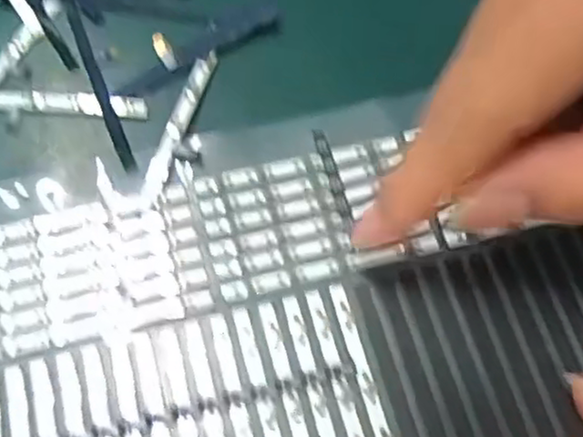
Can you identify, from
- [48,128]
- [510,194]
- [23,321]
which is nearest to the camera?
[510,194]

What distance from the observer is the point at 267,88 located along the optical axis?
0.716 feet

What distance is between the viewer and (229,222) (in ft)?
0.65

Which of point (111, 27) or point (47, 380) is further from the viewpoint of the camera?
point (111, 27)

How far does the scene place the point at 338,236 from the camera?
198 mm

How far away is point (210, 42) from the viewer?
0.22 meters

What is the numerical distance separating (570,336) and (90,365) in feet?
0.41

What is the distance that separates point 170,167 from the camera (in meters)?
0.20

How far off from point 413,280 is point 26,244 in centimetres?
10.6

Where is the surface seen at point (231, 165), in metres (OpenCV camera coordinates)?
(-0.017, -0.015, 0.206)

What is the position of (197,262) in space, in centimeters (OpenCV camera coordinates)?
(-2.5, 1.2, 19.3)

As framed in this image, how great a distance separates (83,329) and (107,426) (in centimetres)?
2.6

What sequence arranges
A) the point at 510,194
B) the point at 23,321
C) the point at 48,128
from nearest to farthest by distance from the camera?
1. the point at 510,194
2. the point at 23,321
3. the point at 48,128

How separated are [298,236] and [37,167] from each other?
0.257ft

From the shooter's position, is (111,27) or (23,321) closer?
(23,321)

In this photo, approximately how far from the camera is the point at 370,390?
18.2 centimetres

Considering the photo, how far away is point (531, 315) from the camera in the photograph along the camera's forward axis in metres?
0.19

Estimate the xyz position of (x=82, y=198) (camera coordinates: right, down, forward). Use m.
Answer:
(-0.059, -0.006, 0.202)

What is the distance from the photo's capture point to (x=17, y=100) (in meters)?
0.21

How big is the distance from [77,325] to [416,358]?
0.09m

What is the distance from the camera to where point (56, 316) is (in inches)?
7.37

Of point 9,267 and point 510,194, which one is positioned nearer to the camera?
point 510,194

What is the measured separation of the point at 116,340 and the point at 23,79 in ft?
0.29
